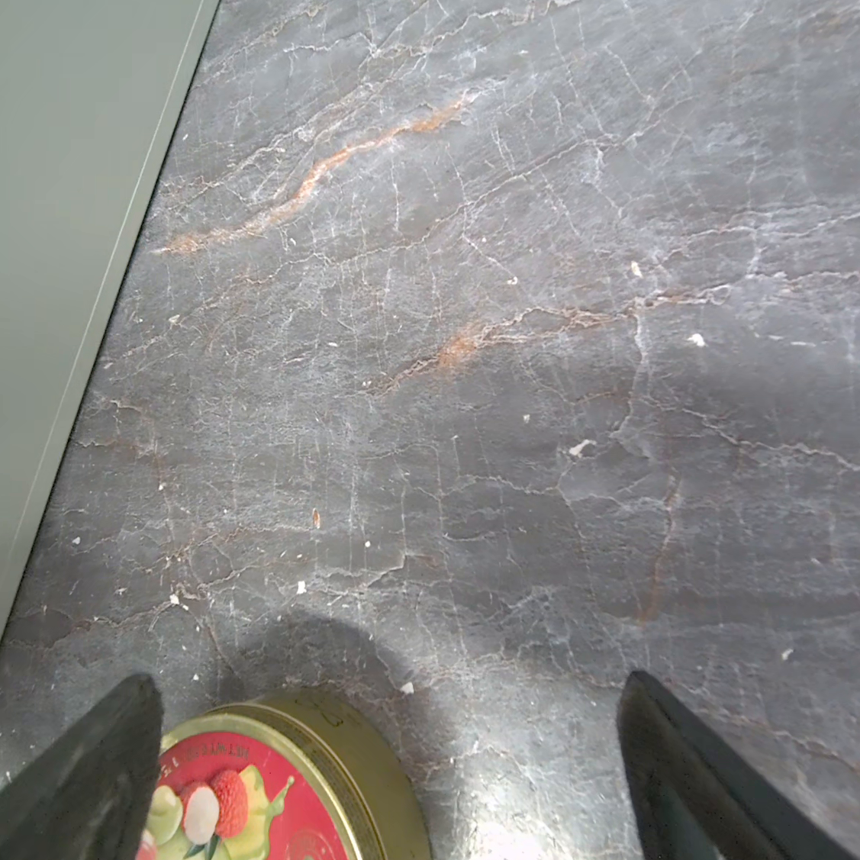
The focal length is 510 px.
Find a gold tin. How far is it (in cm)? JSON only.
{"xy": [306, 726], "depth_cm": 15.4}
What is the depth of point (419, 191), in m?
0.22
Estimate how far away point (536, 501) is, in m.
0.17
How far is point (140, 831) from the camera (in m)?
0.09
